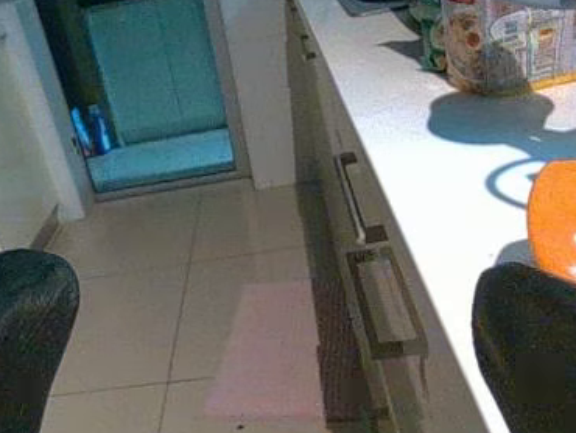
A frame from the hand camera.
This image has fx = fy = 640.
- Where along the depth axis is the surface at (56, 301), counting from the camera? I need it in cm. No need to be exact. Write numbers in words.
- Nine centimetres.
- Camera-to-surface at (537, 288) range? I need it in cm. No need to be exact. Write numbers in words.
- Nine centimetres.
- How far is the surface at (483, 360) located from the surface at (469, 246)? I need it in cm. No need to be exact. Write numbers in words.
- Twenty-seven centimetres.
